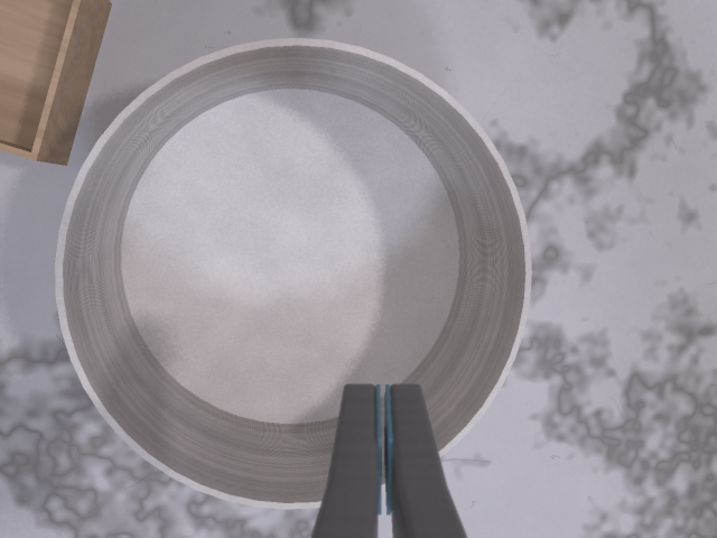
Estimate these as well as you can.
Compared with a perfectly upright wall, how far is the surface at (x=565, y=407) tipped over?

roughly 90°

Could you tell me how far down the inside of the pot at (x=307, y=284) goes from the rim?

roughly 0.062 m

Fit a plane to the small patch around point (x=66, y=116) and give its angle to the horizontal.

roughly 90°

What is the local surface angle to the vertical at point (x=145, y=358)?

roughly 1°

